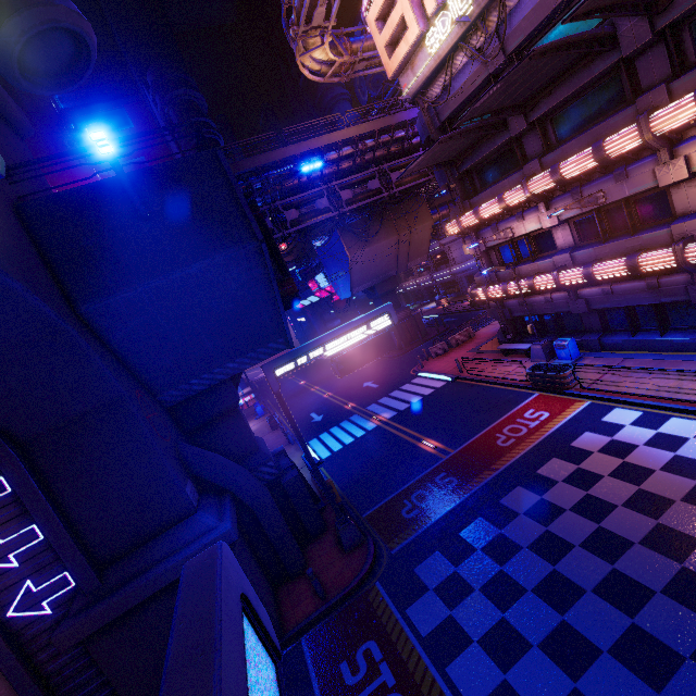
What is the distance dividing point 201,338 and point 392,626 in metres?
9.89

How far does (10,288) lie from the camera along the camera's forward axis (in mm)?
6477

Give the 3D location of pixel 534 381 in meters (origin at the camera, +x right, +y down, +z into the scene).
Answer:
(9.36, 1.66, 17.47)

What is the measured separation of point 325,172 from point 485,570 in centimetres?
2782

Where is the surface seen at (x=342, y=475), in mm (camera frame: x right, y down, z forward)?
(-308, 6586, 17938)

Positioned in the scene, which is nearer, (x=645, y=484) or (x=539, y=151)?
(x=645, y=484)

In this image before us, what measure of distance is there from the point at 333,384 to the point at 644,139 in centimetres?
2937

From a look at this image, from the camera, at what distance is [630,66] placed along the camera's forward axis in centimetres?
1261

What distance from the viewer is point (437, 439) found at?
677 inches

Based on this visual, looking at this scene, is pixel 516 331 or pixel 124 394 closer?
pixel 124 394

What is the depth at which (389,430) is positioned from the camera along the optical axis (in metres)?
20.5

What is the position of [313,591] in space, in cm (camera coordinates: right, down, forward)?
(-112, 792, 1134)

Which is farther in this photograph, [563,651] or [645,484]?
[645,484]

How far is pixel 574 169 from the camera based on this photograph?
47.5ft

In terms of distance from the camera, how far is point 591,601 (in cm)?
785

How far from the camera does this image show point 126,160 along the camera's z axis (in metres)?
61.4

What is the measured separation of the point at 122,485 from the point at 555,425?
50.3 feet

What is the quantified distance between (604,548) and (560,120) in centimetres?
1694

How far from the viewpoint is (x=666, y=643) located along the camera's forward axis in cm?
666

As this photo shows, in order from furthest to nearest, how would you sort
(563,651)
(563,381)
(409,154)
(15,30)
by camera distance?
1. (409,154)
2. (563,381)
3. (15,30)
4. (563,651)

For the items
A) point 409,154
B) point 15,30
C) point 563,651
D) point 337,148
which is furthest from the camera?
point 409,154

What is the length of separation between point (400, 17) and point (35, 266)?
2010 centimetres

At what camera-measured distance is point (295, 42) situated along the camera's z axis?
881 inches
